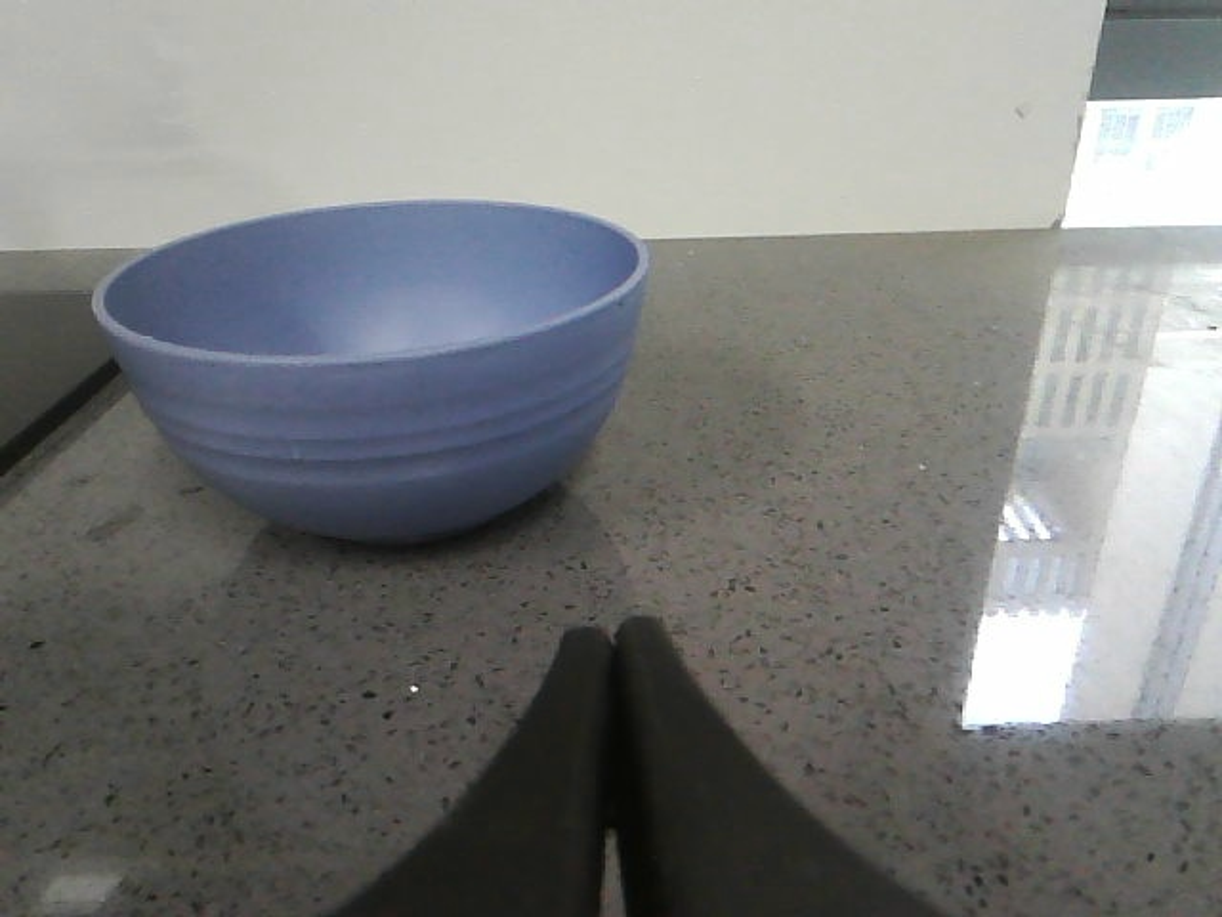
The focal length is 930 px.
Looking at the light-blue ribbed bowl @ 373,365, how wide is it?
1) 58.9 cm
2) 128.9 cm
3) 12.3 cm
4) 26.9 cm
3
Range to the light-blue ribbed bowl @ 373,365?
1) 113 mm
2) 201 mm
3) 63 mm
2
